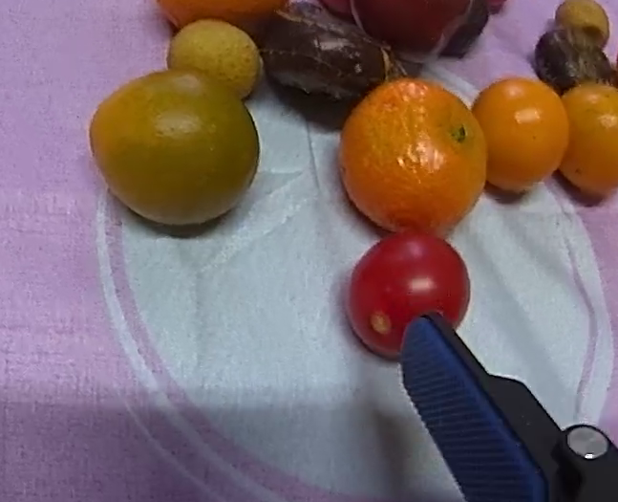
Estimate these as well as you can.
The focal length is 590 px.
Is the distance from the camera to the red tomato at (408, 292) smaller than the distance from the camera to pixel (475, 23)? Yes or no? yes
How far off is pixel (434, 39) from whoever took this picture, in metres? The camera is 0.175 metres from pixel (434, 39).
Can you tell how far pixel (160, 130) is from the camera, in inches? The depth is 5.0 inches.
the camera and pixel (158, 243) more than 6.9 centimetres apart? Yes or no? yes
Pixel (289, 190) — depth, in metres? 0.165 metres.
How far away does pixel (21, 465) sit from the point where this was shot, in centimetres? About 11.2 centimetres from the camera.
